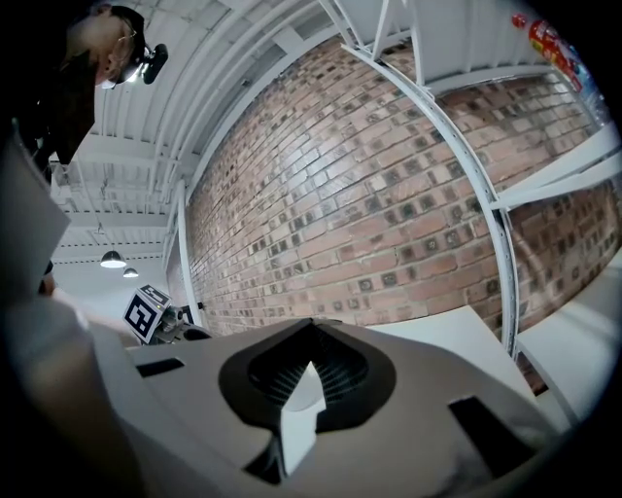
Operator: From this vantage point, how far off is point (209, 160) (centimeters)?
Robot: Close to 124.3 centimeters.
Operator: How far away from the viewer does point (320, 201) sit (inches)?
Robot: The depth is 22.0 inches.
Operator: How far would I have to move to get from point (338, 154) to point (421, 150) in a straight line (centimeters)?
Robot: roughly 29.1 centimeters
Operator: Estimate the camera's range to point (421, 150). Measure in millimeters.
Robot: 348 millimeters from the camera.
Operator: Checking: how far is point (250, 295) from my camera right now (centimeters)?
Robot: Approximately 84.6 centimeters.
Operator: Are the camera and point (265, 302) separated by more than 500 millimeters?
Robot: Yep
